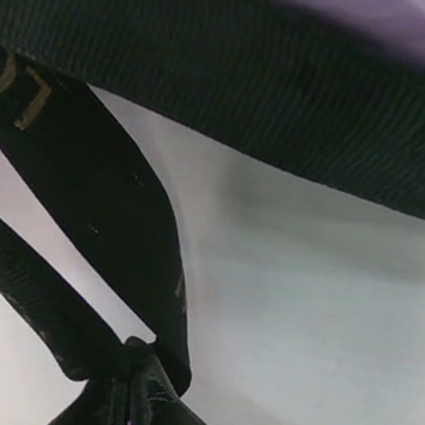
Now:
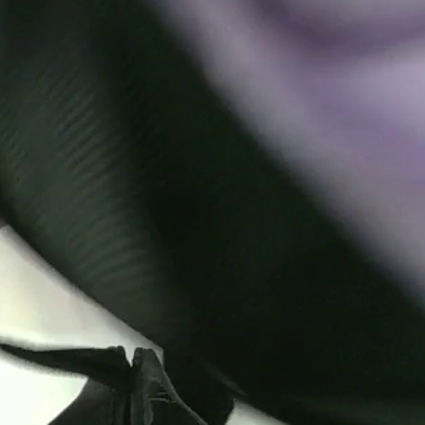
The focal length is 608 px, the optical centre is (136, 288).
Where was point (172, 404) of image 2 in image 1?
on the gripper
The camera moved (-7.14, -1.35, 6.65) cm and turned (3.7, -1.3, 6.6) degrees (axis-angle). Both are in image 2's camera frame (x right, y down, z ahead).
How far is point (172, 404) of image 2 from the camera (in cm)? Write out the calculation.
Same point in image 1: it moves with the camera, so can't triangulate
Depth: about 10.5 cm
